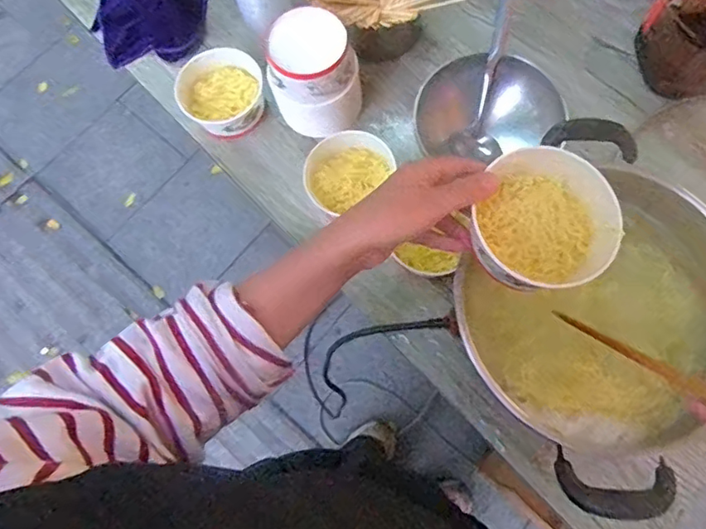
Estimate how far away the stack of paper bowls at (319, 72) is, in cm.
69.5
